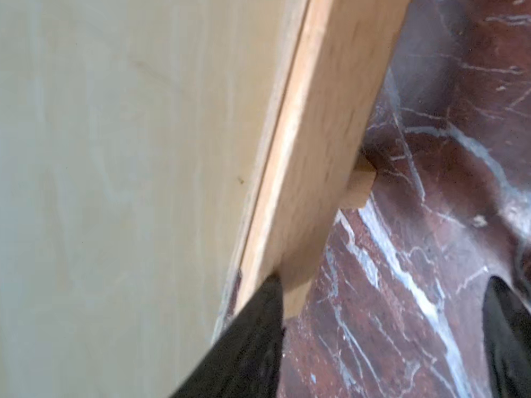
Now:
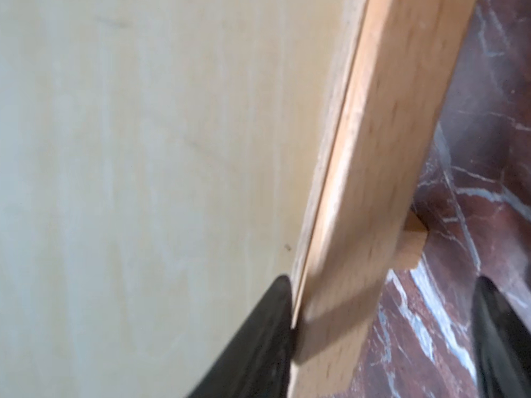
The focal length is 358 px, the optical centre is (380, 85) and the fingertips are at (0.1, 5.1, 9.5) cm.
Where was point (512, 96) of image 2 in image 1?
[459, 37]
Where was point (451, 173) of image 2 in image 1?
[399, 114]
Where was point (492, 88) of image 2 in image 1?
[441, 30]
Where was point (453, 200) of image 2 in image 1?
[401, 139]
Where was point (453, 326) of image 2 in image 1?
[398, 254]
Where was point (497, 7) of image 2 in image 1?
out of view
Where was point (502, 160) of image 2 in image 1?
[448, 98]
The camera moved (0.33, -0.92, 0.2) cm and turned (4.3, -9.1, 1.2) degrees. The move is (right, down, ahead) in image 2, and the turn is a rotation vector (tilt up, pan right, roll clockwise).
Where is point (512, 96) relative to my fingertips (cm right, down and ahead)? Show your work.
In image 1: (459, 37)
Lens distortion: small, but non-square pixels can throw off triangulation
Depth by eye: about 10.4 cm
Right of the camera = (x - centre x) * depth / focal length = (512 - 380) * 10.4 / 358 = 3.8 cm
Down from the camera = (y - centre y) * depth / focal length = (96 - 85) * 10.4 / 358 = 0.3 cm
Offset = (right, down, depth) - fingertips = (3.8, 0.3, 10.4) - (0.1, 5.1, 9.5) = (3.7, -4.8, 0.9) cm
If I closed now, would that point be between the fingertips? no
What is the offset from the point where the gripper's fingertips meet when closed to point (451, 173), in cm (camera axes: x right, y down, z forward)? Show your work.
In image 1: (399, 114)
Lens distortion: small, but non-square pixels can throw off triangulation
Depth by eye: about 12.3 cm
Right of the camera: about 2.4 cm
Down from the camera: about 2.8 cm
Offset = (right, down, depth) - fingertips = (2.4, 2.8, 12.3) - (0.1, 5.1, 9.5) = (2.3, -2.3, 2.8) cm
If I closed now, would that point be between the fingertips? no
